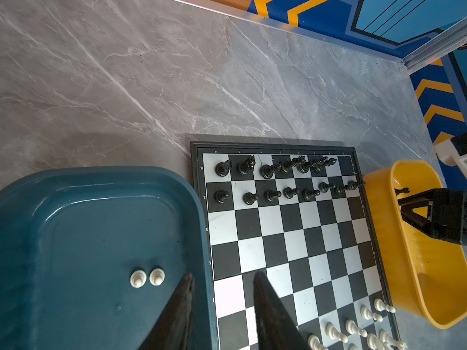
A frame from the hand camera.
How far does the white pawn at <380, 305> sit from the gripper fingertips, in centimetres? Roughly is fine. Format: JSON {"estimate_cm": 35}
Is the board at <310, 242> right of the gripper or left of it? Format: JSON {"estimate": "right"}
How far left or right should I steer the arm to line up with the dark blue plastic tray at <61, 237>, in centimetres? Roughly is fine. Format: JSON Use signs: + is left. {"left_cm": 16}
